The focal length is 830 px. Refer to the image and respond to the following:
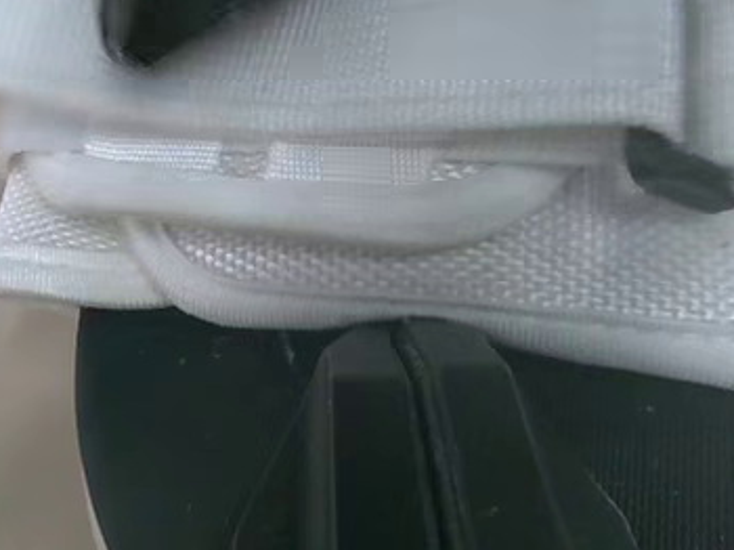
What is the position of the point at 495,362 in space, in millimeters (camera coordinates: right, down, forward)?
(12, 8, 74)

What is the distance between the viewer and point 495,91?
0.09m

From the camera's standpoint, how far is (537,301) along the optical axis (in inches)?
3.66

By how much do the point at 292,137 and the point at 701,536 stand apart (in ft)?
0.20

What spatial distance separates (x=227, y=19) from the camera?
0.10 metres

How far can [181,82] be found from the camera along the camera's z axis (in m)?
0.10

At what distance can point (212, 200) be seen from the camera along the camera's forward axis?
3.82 inches

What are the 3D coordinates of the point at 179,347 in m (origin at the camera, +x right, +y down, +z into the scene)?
(-0.025, 0.010, 0.107)

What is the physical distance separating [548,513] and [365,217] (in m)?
0.04

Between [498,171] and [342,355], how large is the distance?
0.101 feet

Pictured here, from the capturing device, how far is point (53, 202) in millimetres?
104

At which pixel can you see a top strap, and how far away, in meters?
(451,24), 0.093 meters

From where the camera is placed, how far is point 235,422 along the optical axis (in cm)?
10.2

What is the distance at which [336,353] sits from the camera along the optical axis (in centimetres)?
7.9

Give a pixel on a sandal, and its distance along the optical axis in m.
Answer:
[177, 464], 0.099 m
